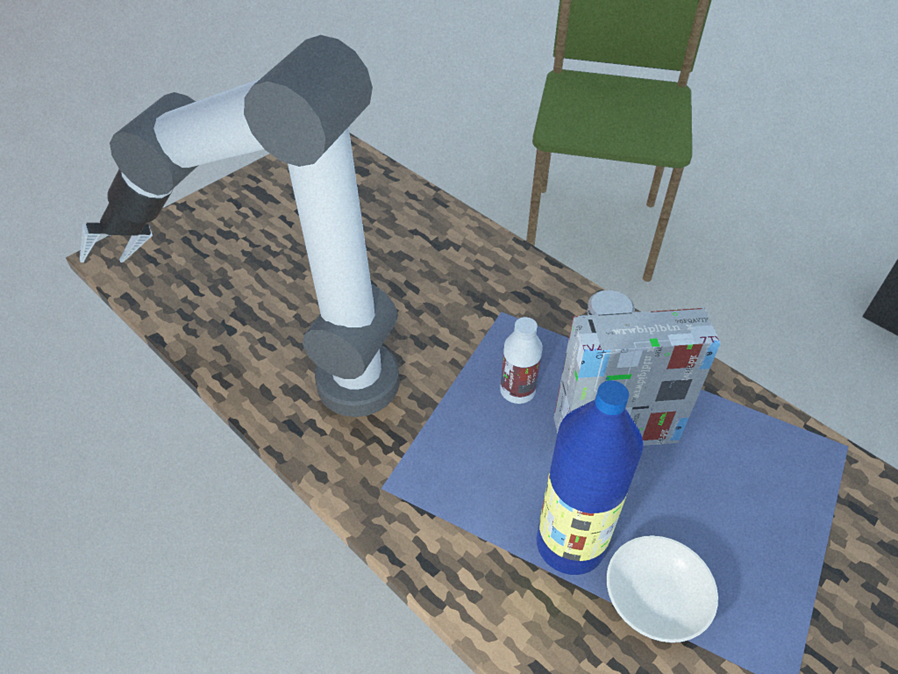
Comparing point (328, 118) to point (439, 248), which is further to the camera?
point (439, 248)

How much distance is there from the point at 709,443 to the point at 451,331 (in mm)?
418

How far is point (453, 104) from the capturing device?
305.2 cm

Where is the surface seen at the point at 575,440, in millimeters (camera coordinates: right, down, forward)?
(127, 104, 755)

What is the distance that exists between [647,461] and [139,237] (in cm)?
81.7

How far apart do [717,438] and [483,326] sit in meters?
0.388

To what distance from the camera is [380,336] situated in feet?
3.314

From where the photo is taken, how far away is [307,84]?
0.718 meters

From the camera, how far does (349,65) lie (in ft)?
2.492

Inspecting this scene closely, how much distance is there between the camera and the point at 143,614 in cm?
166.2

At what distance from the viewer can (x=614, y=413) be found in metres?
0.721

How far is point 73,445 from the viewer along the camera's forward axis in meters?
1.954

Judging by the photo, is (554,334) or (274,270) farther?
(274,270)

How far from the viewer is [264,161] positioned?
1.487 metres

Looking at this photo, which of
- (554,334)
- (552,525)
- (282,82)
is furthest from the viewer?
(554,334)

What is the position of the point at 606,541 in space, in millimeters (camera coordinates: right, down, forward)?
(185, 241, 883)

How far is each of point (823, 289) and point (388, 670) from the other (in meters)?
1.741
